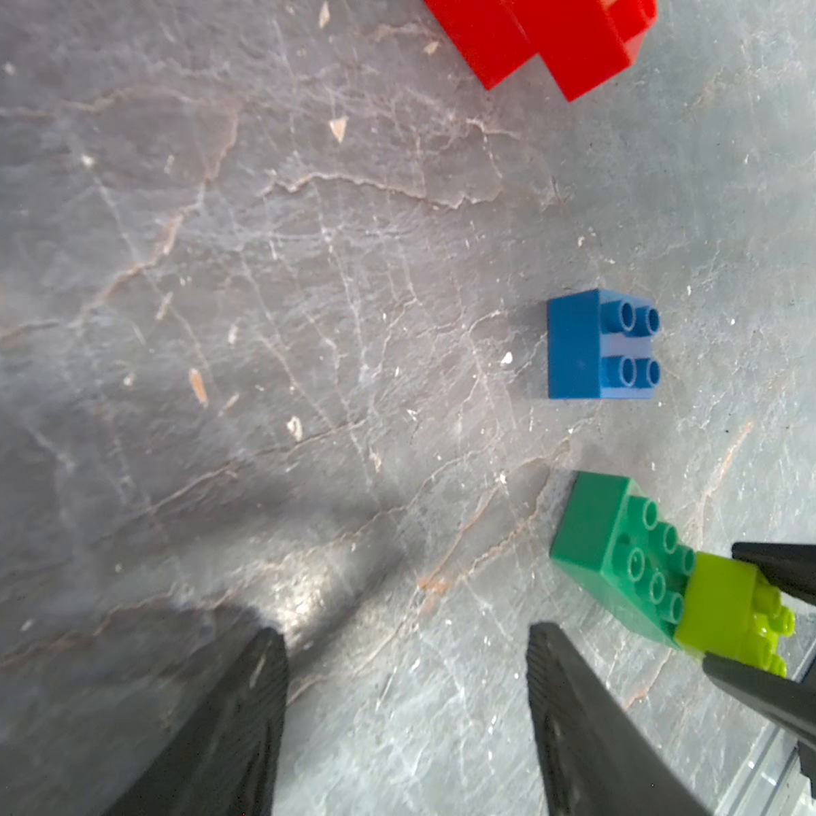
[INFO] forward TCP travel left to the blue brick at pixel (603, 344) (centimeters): 7.1
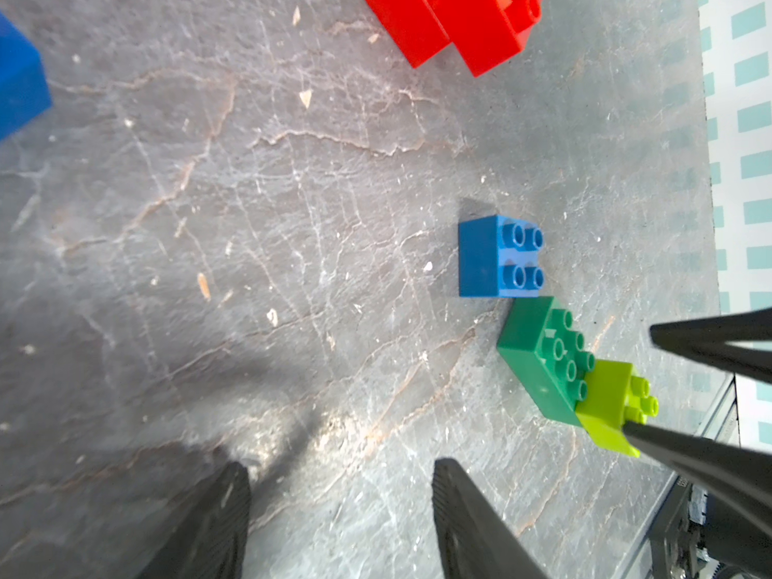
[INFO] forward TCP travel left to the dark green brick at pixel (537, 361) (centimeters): 6.8
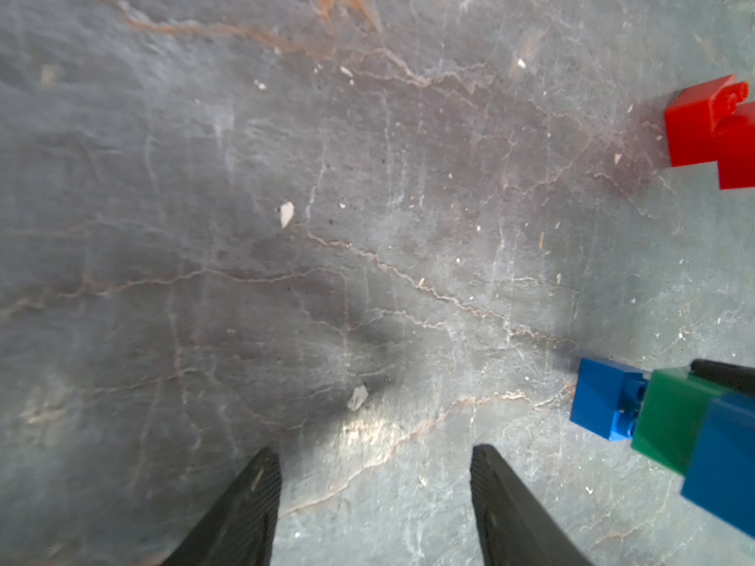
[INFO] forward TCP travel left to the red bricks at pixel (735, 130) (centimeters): 11.3
